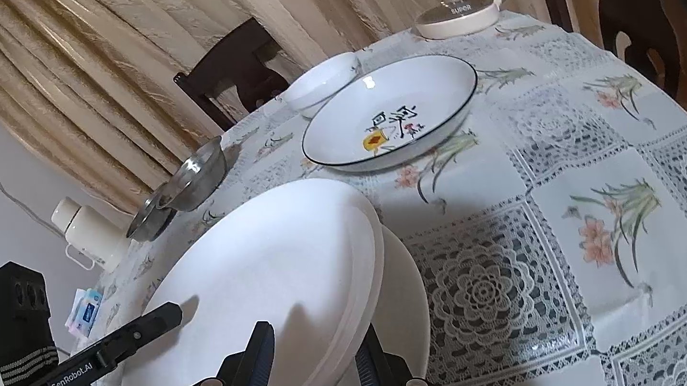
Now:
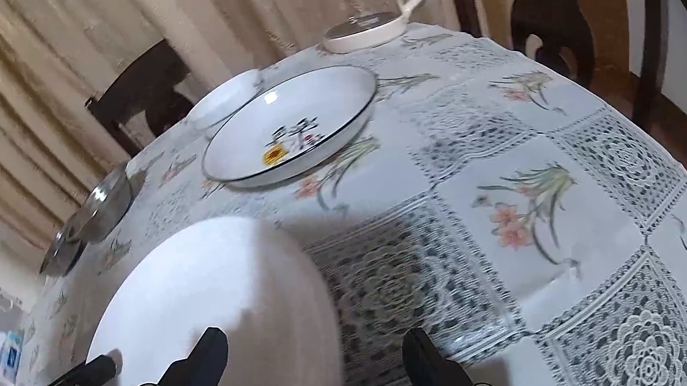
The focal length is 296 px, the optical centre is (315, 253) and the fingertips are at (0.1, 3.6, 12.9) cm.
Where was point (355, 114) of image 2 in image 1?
[457, 108]
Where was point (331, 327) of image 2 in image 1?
[420, 319]
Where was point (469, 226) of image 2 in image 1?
[558, 236]
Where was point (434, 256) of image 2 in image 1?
[523, 261]
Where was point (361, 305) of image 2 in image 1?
[452, 301]
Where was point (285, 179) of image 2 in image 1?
[386, 167]
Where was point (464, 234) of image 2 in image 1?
[553, 244]
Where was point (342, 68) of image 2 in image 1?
[439, 57]
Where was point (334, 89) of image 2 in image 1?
[433, 79]
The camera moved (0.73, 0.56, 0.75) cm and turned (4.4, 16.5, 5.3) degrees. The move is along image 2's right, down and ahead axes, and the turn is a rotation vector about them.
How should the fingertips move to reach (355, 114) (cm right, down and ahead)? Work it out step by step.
Match in image 1: (457, 108)
Lens distortion: too large to triangulate
Depth ~ 24.3 cm
Right of the camera ~ 3.5 cm
Down from the camera ~ -12.4 cm
From the fingertips = (right, down, depth) - fingertips = (3.5, -12.4, 24.3) - (0.1, 3.6, 12.9) = (3.4, -16.0, 11.4) cm
If I closed now, would that point be between the fingertips? no
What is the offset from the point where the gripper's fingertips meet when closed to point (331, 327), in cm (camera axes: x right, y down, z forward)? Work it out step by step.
Match in image 1: (420, 319)
Lens distortion: too large to triangulate
Depth ~ 11.1 cm
Right of the camera = (x - centre x) * depth / focal length = (331 - 315) * 11.1 / 296 = 0.6 cm
Down from the camera = (y - centre y) * depth / focal length = (327 - 253) * 11.1 / 296 = 2.8 cm
From the fingertips = (right, down, depth) - fingertips = (0.6, 2.8, 11.1) - (0.1, 3.6, 12.9) = (0.5, -0.8, -1.8) cm
If I closed now, would that point be between the fingertips? maybe
